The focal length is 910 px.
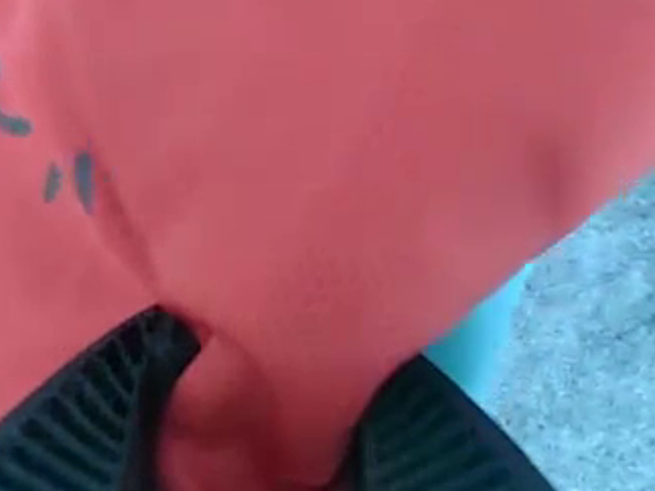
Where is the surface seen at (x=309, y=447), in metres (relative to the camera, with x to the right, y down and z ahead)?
(-0.002, 0.026, 0.121)

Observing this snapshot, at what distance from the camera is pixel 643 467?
0.26 meters

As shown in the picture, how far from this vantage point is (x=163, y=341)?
0.12 metres

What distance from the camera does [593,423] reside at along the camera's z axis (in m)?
0.25

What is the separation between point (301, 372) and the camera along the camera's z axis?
0.12 m

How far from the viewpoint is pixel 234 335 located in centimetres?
11.9

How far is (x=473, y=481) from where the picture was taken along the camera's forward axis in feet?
0.32

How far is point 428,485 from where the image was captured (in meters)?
0.10

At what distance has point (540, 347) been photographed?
247 mm

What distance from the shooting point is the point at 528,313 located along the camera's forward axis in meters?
0.24
